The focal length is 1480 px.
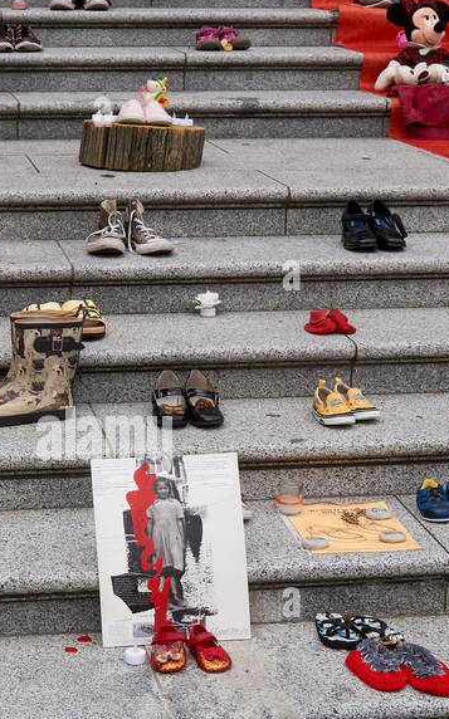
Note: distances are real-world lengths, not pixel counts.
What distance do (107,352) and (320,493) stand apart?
0.84 metres

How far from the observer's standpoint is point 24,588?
4.01 meters

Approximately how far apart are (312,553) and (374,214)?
182 cm

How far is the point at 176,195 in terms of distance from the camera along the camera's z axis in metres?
5.76

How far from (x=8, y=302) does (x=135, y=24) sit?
3.06m

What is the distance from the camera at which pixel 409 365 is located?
16.8 feet

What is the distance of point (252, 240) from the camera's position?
5827 mm

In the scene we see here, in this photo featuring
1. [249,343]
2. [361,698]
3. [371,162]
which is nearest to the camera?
[361,698]

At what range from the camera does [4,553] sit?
4152 millimetres

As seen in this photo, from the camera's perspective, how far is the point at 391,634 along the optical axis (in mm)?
4150

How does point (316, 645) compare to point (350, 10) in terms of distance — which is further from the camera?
point (350, 10)

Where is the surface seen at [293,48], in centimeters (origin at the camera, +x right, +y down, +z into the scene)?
(35, -161, 791)

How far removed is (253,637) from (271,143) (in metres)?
3.34

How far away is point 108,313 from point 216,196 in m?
0.79

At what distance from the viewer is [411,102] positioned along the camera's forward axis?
23.4 ft

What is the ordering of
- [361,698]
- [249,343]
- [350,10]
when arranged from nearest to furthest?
[361,698], [249,343], [350,10]

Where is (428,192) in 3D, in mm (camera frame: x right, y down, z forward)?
(796, -648, 5985)

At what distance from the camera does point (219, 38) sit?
7557 millimetres

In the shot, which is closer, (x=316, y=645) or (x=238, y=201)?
(x=316, y=645)

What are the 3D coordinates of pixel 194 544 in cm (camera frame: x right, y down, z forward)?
(-8, 52, 411)

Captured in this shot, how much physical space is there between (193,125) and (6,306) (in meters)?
1.65

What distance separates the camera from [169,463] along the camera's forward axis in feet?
13.8
